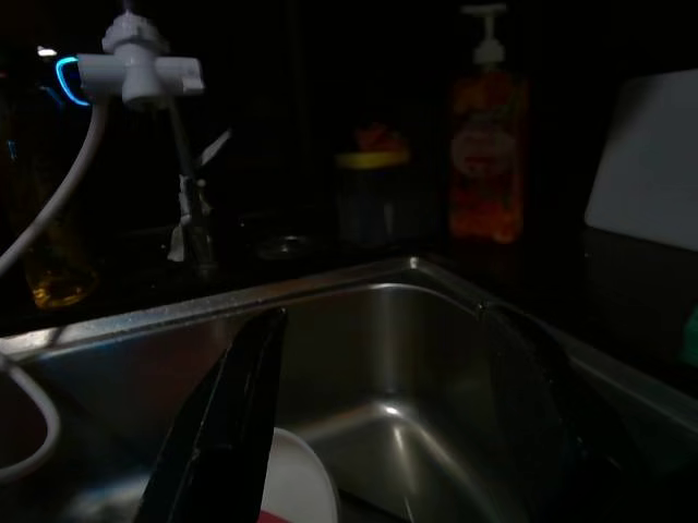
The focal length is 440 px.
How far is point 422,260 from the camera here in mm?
560

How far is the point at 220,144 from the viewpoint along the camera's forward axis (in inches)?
20.39

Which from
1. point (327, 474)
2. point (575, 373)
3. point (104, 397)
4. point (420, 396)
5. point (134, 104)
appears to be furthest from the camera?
point (420, 396)

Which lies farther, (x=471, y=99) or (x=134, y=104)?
(x=471, y=99)

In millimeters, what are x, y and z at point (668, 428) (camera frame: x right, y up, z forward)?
(192, -106, 267)

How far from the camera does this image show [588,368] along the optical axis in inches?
12.74

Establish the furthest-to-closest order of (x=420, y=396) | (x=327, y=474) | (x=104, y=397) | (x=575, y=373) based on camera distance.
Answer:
(x=420, y=396)
(x=104, y=397)
(x=327, y=474)
(x=575, y=373)

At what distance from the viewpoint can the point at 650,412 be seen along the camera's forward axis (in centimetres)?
27.9

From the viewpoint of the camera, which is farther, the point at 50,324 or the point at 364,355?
the point at 364,355

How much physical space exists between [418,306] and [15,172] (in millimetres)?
436

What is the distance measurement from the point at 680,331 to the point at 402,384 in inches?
12.11

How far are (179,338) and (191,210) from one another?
13.9 centimetres

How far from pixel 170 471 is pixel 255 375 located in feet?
0.067

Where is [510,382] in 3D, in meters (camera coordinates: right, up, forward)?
(0.033, -0.026, 0.089)

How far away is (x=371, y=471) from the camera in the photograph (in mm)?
494

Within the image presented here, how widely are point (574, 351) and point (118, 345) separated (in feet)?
1.417

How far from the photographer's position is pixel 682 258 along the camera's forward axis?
1.521ft

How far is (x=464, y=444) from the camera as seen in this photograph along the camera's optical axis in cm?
47.2

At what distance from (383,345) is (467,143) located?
0.879 feet

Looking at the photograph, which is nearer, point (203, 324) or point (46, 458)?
point (46, 458)

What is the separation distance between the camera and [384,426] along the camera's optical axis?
54.0 centimetres

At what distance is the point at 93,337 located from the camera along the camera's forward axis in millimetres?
452

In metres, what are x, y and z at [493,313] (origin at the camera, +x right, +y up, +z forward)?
(0.033, -0.013, 0.100)
